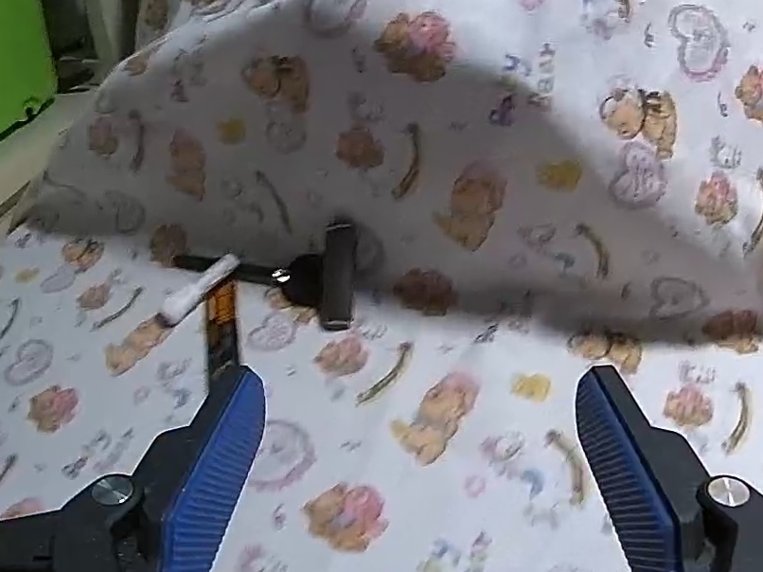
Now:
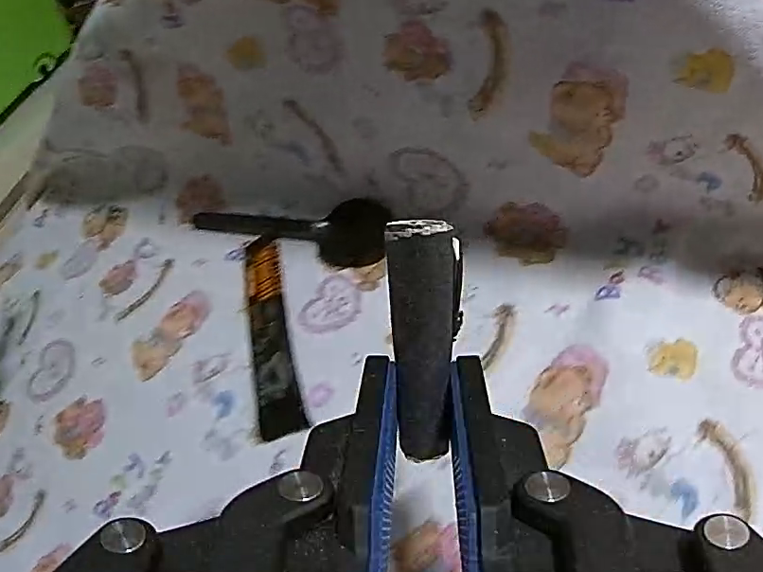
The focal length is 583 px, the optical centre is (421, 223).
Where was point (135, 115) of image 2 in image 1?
[130, 165]
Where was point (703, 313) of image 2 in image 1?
[557, 357]
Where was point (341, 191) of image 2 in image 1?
[287, 247]
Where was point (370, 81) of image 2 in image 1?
[323, 165]
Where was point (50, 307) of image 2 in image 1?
[29, 313]
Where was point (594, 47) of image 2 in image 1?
[484, 156]
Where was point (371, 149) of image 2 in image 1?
[315, 216]
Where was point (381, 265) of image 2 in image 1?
[315, 307]
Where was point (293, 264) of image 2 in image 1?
[246, 300]
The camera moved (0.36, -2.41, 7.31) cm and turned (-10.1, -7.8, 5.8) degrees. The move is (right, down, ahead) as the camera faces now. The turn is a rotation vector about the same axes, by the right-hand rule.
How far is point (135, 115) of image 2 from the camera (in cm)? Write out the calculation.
Same point in image 1: (130, 165)
Lens distortion: too large to triangulate
Estimated depth ≈ 25.6 cm
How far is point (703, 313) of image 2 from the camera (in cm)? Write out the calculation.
Same point in image 1: (557, 357)
Lens distortion: too large to triangulate
Estimated depth ≈ 19.0 cm
